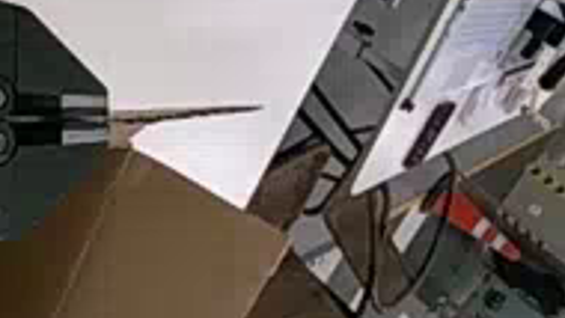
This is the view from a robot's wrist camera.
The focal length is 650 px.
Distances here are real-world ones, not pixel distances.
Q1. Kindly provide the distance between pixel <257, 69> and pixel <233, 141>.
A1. 3 inches

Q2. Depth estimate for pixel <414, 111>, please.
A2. 44 inches

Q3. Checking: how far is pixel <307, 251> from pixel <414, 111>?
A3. 100 inches

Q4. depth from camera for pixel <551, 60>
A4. 50 inches

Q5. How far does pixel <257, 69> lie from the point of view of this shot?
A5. 19 inches

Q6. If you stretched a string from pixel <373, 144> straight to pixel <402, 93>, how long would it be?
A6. 4 inches

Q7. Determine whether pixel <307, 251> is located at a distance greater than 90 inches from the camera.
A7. Yes

